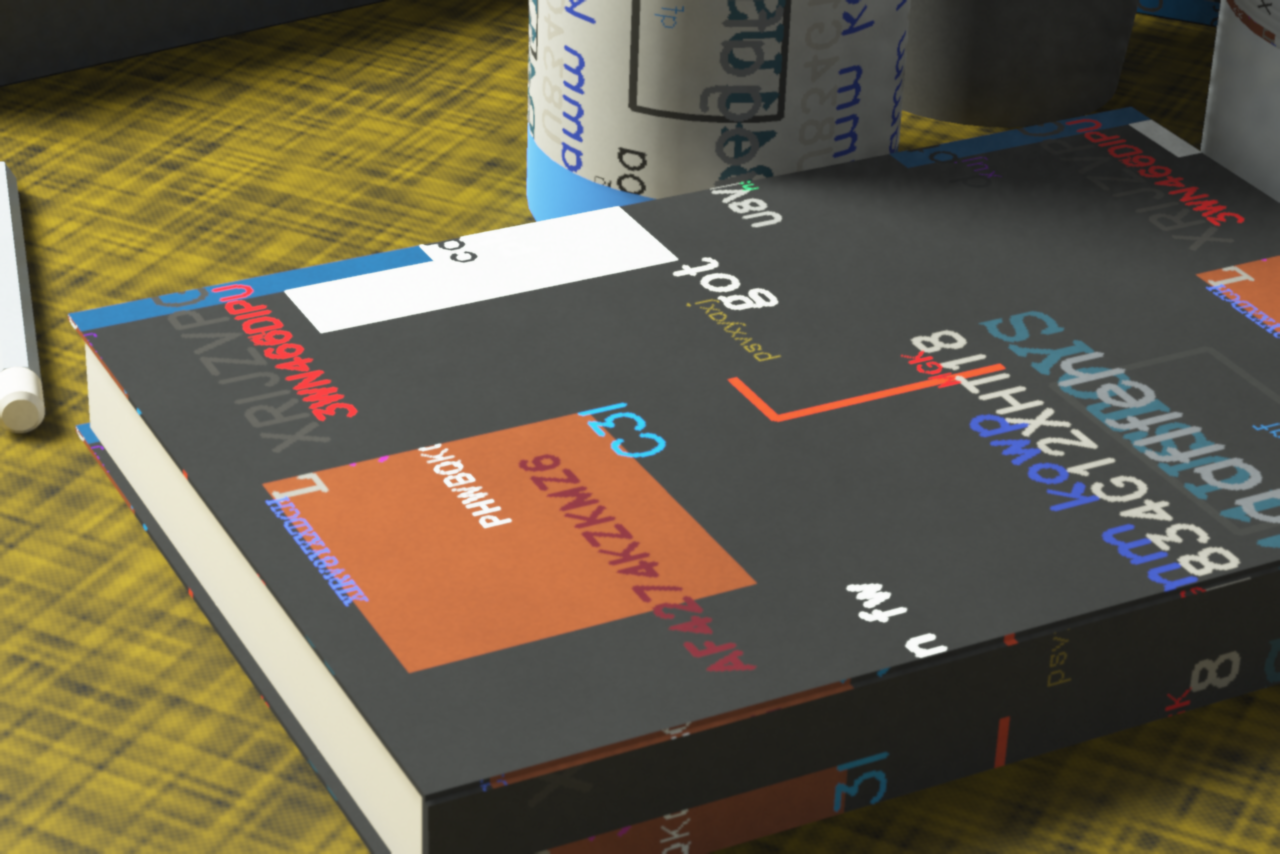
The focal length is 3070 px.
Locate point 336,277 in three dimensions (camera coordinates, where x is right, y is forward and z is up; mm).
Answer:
(-48, 487, 24)

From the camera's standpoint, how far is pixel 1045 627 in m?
0.408

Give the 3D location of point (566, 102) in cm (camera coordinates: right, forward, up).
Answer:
(-1.3, 53.3, 5.6)

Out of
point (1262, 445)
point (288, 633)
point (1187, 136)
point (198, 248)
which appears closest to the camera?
point (288, 633)

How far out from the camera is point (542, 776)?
14.83 inches

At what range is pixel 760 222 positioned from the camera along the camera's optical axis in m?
0.510

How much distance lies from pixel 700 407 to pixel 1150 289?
3.33 inches

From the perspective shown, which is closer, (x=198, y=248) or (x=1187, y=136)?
(x=198, y=248)

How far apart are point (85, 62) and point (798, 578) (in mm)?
249

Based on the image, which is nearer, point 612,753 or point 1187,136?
point 612,753

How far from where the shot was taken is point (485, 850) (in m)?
0.378

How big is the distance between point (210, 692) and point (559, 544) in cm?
5.2

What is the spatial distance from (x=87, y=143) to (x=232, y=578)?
17.1 centimetres

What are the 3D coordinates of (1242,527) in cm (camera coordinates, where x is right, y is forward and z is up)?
(8.4, 43.1, -1.4)

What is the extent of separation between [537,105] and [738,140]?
0.042 meters

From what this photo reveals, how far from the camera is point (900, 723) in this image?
15.82 inches

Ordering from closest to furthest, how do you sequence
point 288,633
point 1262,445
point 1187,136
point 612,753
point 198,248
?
point 612,753
point 288,633
point 1262,445
point 198,248
point 1187,136

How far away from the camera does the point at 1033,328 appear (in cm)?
48.0

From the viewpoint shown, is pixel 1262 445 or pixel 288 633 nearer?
pixel 288 633

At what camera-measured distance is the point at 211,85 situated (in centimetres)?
60.2

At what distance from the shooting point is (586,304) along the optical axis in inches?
18.99

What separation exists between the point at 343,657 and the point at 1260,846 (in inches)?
4.80

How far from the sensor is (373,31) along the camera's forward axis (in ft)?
2.062
